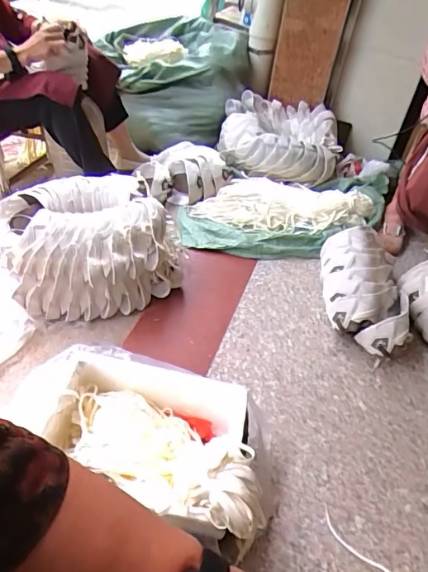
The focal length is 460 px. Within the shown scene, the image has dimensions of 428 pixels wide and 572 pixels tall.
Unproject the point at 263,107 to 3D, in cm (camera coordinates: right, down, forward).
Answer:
(18.4, -66.9, 175.4)

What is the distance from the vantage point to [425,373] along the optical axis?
1141 mm

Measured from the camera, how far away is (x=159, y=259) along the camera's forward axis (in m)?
1.154

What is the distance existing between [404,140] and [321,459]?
1.169 m

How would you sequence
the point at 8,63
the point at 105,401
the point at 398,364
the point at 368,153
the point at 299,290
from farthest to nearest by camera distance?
the point at 368,153 → the point at 8,63 → the point at 299,290 → the point at 398,364 → the point at 105,401

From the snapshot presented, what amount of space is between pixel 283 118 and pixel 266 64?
306mm

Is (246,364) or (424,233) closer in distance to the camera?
(246,364)

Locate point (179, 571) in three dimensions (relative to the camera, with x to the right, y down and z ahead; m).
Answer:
(-0.022, 0.185, 0.297)

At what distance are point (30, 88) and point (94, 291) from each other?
2.506ft

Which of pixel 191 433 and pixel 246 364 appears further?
pixel 246 364

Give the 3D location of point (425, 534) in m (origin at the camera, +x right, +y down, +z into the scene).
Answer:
(0.389, 0.458, 0.854)

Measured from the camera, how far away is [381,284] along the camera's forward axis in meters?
1.145

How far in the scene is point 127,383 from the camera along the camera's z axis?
883mm

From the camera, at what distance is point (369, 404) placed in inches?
41.31

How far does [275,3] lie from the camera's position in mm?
1495

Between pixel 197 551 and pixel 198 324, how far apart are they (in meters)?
0.843

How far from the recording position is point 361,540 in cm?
83.7

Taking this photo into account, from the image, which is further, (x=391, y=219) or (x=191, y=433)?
(x=391, y=219)

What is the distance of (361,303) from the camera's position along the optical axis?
1.117 m

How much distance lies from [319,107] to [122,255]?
1.048m

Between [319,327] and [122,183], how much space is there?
2.137 ft

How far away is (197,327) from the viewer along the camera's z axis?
1.141m

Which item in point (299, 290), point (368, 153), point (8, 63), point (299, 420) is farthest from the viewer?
point (368, 153)
